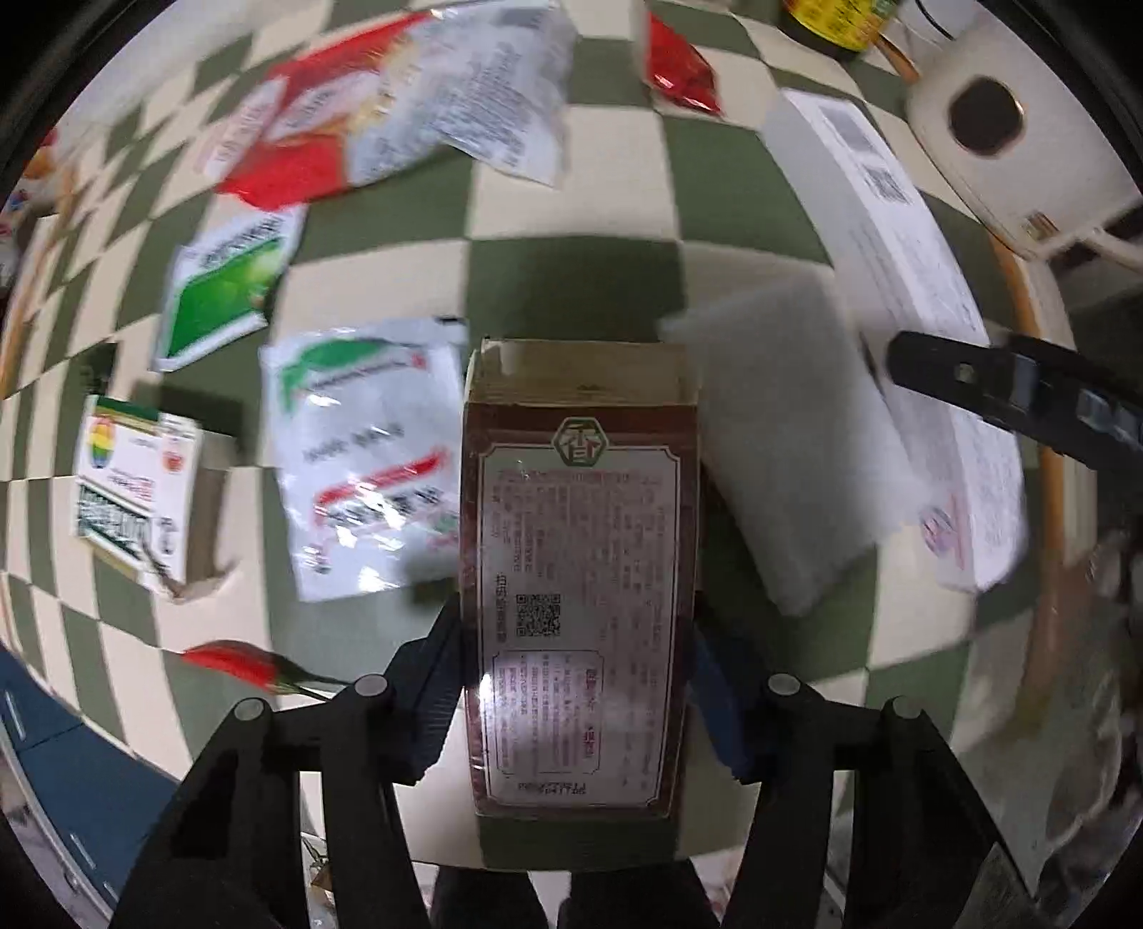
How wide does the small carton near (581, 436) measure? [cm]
5.8 cm
